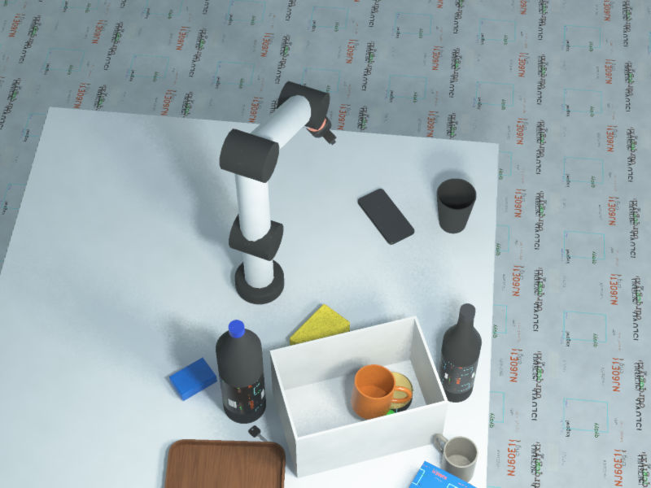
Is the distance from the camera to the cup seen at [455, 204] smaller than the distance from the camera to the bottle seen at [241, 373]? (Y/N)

N

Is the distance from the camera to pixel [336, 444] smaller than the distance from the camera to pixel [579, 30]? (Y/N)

Y

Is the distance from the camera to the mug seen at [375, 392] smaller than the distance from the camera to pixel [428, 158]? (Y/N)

Y

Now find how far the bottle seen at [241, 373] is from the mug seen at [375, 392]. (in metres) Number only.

0.31

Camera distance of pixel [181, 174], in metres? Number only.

3.00

